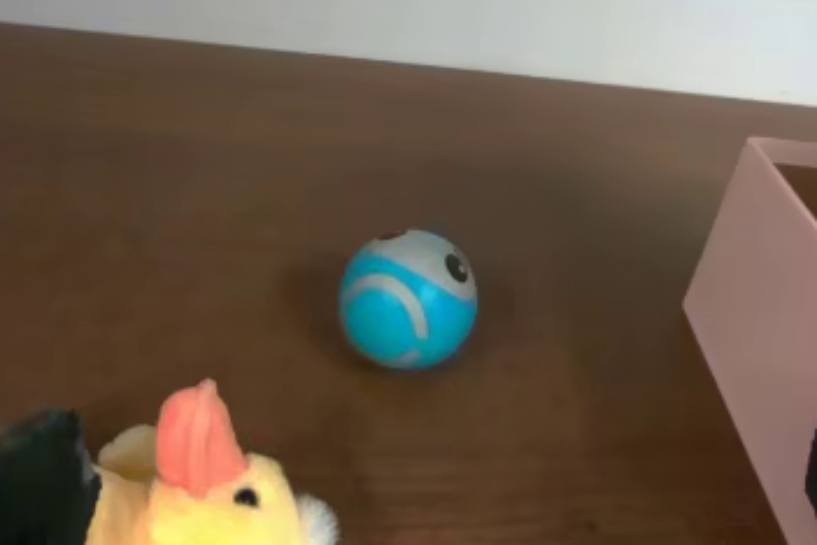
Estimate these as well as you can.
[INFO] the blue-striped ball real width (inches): 2.2
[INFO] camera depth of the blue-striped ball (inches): 11.7
